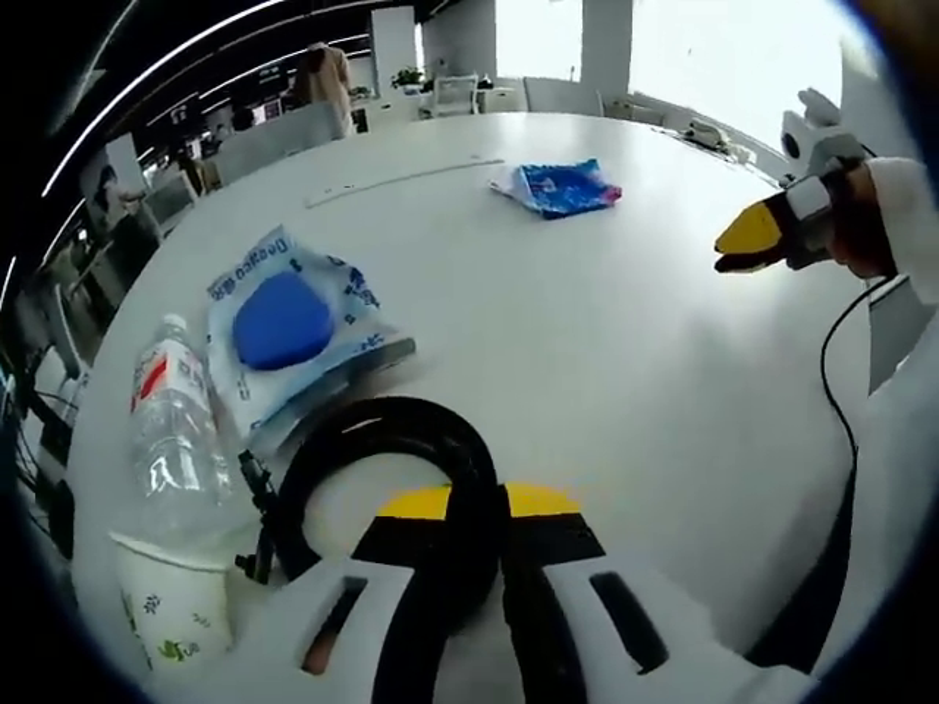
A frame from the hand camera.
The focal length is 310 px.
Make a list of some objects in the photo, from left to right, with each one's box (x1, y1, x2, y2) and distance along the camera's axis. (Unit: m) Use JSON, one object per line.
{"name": "white office chair", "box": [364, 98, 418, 132], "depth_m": 2.171}
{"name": "white office chair", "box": [431, 75, 478, 117], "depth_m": 2.323}
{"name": "white office chair", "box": [480, 88, 525, 114], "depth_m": 2.437}
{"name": "blue plastic snack bag", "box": [490, 158, 622, 220], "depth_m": 0.300}
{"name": "white office chair", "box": [494, 76, 530, 111], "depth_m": 2.799}
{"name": "white office chair", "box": [524, 78, 604, 117], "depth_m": 1.025}

